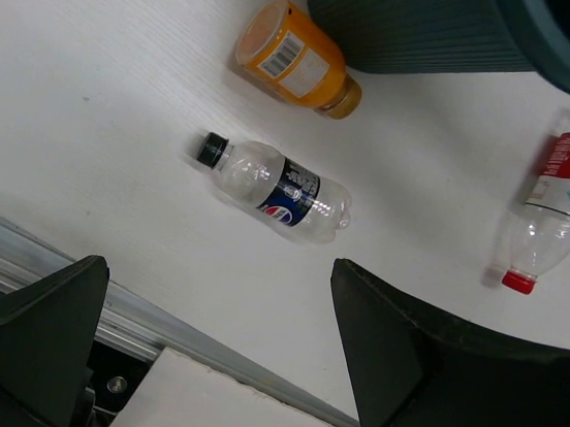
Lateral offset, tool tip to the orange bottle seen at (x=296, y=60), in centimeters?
right by 5.6
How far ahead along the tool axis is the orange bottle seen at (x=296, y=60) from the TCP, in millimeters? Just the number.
226
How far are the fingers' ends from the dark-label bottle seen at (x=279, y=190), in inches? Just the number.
8.9
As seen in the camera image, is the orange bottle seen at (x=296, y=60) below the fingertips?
no
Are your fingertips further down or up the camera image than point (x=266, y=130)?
down
